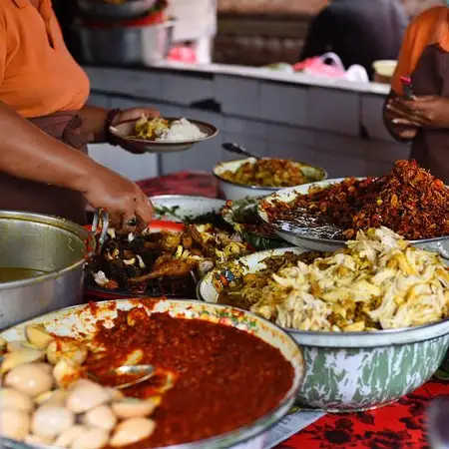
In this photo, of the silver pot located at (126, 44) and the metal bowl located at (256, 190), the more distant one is the silver pot.
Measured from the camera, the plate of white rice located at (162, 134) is 2.59 metres away.
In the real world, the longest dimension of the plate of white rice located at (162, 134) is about 0.24 metres.
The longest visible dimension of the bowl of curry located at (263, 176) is 0.25 metres.
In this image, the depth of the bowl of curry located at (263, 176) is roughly 2.68 metres.
